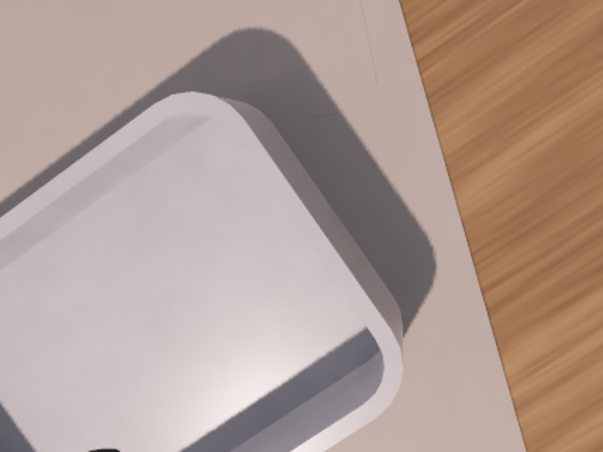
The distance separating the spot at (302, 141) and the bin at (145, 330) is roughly 0.11 metres.
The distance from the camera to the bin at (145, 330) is 0.31 metres.
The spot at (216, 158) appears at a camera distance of 0.29 metres.
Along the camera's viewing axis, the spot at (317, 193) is 0.28 metres out.
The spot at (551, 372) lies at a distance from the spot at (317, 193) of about 0.13 metres.
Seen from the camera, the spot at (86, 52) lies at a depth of 0.30 metres.
